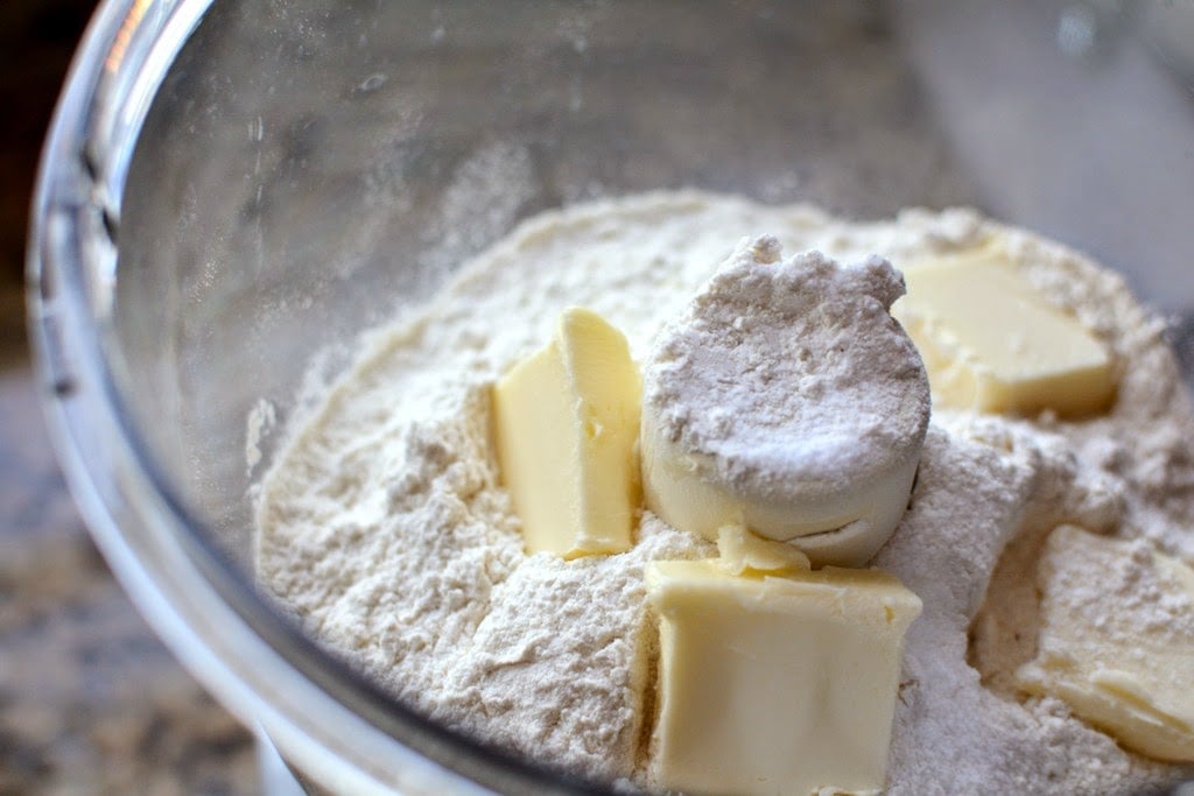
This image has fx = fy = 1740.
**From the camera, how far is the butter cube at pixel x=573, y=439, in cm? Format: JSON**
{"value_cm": 24.1}

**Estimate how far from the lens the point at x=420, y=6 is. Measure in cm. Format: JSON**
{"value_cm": 29.0}

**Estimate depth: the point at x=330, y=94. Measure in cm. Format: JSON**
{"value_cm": 27.9}

